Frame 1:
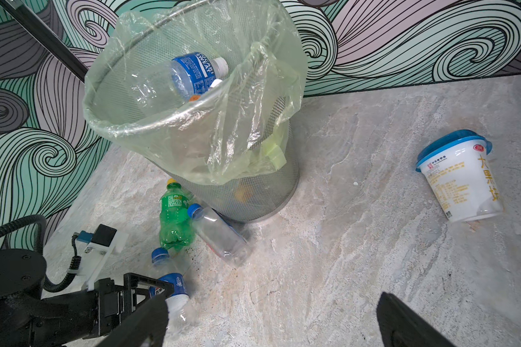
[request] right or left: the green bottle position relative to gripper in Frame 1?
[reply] left
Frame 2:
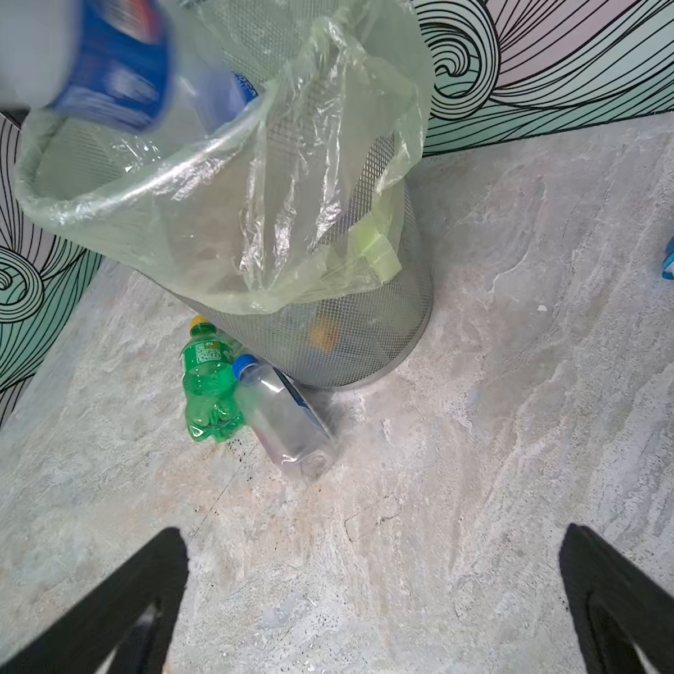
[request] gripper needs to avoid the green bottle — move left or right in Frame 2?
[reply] right
